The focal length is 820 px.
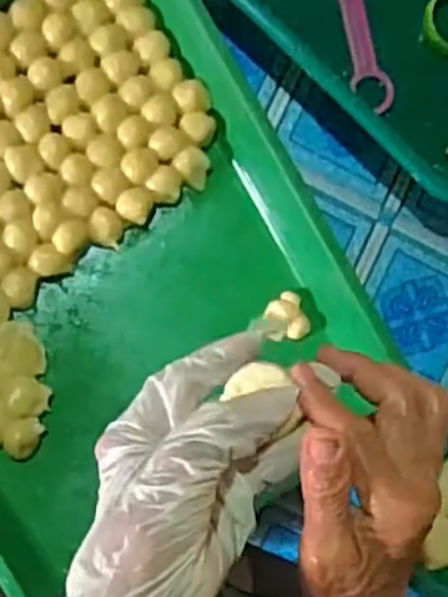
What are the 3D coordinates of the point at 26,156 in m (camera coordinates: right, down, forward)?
(-0.121, -0.085, 0.525)

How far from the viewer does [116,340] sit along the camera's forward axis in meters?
0.534

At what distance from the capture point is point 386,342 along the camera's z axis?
49.9cm

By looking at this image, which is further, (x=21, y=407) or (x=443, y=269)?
(x=443, y=269)

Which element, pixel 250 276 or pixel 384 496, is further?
pixel 250 276

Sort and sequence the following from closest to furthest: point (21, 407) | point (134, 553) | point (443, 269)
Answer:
point (134, 553) → point (21, 407) → point (443, 269)

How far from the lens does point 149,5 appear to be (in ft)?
1.779

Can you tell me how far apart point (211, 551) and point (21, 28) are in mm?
345

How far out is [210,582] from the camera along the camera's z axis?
357mm

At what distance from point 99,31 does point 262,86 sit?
0.107 meters

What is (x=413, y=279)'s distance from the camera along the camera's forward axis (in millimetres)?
551

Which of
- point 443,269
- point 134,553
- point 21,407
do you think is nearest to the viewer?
point 134,553

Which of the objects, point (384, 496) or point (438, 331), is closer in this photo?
point (384, 496)

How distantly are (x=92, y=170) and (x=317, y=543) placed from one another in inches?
11.08

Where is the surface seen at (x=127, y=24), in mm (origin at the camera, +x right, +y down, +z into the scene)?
(-59, -166, 539)

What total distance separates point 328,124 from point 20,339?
0.804 feet

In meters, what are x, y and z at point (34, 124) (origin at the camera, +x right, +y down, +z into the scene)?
(-0.116, -0.104, 0.528)

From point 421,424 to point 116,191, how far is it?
0.803 feet

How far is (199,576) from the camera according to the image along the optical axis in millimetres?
352

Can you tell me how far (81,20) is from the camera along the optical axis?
0.536 m

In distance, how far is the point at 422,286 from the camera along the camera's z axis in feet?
1.805

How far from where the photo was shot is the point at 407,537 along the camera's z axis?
0.366 metres

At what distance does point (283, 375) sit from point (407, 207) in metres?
0.208
